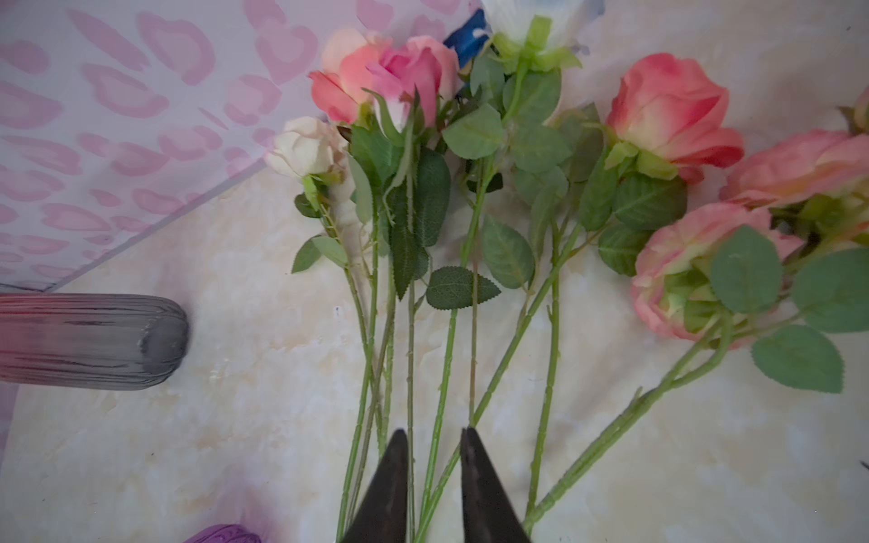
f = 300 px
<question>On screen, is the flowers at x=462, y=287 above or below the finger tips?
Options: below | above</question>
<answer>above</answer>
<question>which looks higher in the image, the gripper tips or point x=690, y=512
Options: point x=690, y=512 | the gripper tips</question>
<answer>the gripper tips</answer>
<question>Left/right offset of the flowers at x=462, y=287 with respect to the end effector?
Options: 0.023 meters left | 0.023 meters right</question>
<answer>0.023 meters right</answer>
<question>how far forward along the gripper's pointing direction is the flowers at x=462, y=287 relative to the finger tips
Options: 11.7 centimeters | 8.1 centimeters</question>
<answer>11.7 centimeters</answer>
